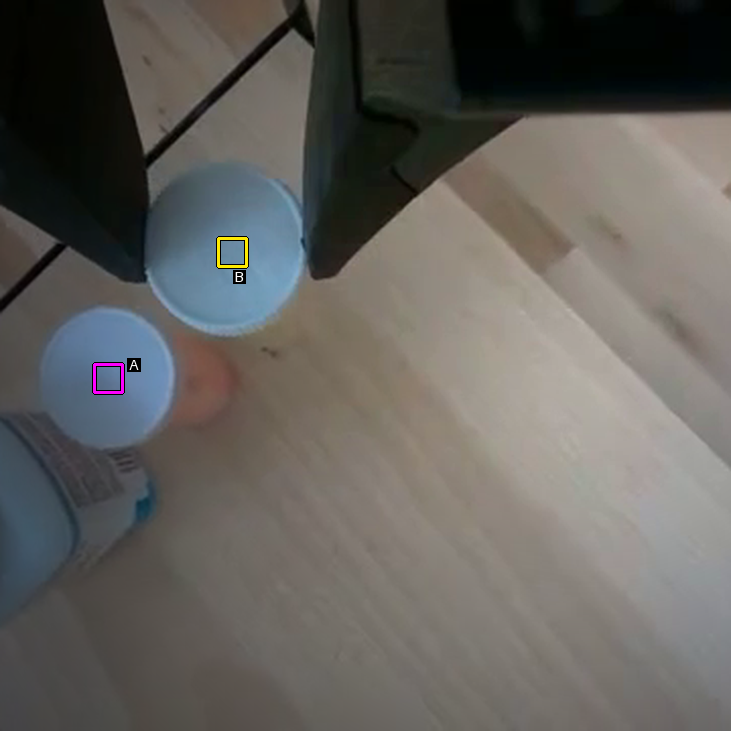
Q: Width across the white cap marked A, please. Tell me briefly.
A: I'd estimate 2.6 centimetres.
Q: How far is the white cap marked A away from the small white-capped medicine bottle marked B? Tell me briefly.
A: ~3.7 centimetres
